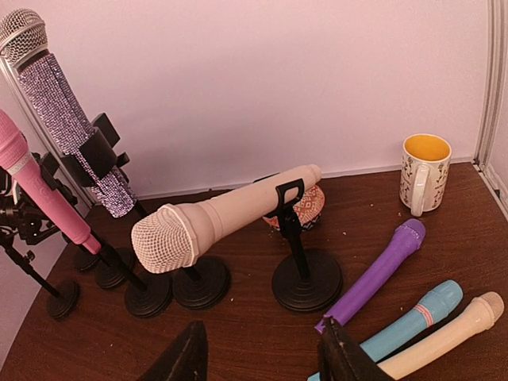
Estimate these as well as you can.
If the end effector travels 18 centimeters straight along where it's pointed, does it stop short of the microphone at pixel (171,237)?
No
Is the close stand at pixel (202,285) at a distance of less than 70 centimeters from the tips of the gripper fingers?
Yes
is the microphone at pixel (171,237) on the gripper's right side
No
